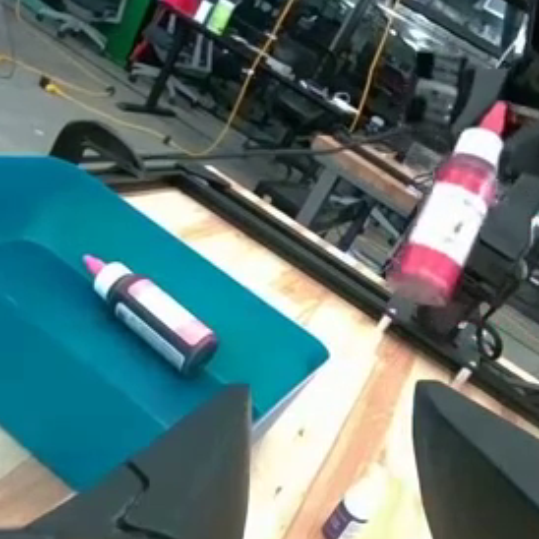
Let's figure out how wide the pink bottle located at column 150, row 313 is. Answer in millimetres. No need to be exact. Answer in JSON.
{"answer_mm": 35}
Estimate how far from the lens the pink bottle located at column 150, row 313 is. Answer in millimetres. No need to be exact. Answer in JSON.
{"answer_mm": 433}
